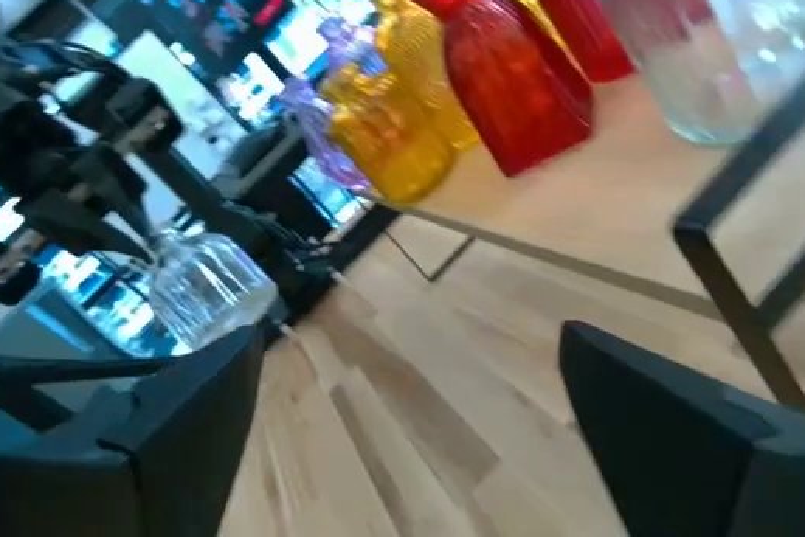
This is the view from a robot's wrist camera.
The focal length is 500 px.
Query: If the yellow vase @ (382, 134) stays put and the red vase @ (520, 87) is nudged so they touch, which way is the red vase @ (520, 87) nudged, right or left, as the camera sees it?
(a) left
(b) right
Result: (a)
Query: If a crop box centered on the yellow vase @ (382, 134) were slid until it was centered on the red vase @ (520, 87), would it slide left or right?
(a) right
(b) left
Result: (a)
